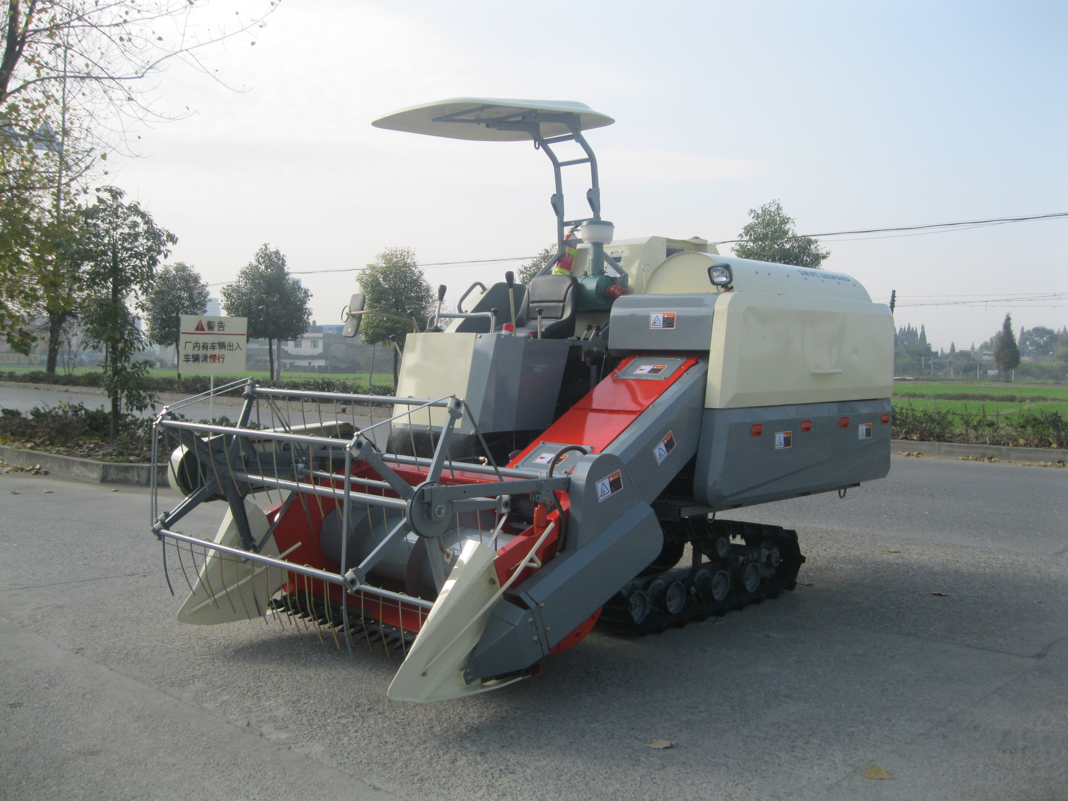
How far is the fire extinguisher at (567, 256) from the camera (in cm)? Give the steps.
Edge pixels: (574, 228), (560, 274)
Actual size ≈ 37.3 cm
Size in pixels = sqrt((574 - 560)^2 + (274 - 228)^2) = 48 px
Focal length ≈ 860 px
Depth = focal length * actual size / size in pixels = 860 * 37.3 / 48 = 668.3 cm
